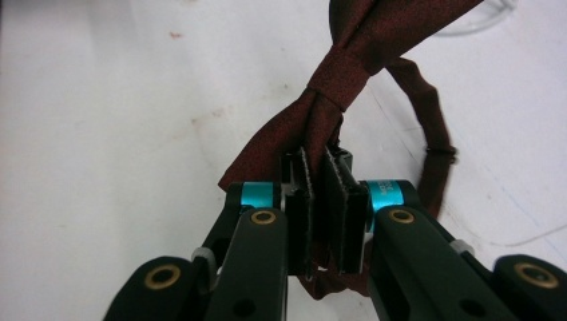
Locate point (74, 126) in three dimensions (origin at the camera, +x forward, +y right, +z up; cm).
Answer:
(21.1, -15.3, 2.5)

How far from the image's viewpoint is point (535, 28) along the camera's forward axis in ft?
0.727

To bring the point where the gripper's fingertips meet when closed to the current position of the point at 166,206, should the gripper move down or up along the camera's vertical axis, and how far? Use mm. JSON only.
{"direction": "down", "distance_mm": 20}

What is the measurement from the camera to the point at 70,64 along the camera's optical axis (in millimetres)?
238

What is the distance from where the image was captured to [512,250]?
15.5 cm

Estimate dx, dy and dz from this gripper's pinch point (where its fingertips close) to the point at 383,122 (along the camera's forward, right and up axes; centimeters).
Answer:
(8.2, 5.8, 3.4)

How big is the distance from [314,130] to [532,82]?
0.664 ft

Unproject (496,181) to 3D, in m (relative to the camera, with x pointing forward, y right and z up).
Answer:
(0.172, 0.128, -0.012)

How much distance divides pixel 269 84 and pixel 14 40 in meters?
0.236

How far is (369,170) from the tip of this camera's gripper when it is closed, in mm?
82

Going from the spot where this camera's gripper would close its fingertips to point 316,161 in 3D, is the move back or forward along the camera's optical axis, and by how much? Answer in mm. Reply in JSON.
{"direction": "back", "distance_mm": 19}

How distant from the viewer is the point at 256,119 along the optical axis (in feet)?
0.663

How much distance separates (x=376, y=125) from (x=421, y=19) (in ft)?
0.395

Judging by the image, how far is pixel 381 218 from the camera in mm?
69

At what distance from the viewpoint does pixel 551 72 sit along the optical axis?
20.3cm

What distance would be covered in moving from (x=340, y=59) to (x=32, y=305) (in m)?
0.204

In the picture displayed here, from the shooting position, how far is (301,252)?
0.079 meters

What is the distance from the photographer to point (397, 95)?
20.3 centimetres

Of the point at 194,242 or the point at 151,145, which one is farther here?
the point at 151,145

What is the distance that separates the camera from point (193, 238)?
16.9cm

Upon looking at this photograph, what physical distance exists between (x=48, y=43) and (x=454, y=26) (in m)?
0.341

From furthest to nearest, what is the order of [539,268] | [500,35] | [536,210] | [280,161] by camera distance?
[500,35] → [536,210] → [280,161] → [539,268]

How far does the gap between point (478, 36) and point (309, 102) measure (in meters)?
0.206

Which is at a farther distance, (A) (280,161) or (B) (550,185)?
(B) (550,185)

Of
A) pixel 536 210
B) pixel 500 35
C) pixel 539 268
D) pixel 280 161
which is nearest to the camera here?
pixel 539 268

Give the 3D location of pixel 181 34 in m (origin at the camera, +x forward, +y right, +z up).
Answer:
(0.245, -0.086, 0.108)

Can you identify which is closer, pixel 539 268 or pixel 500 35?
pixel 539 268
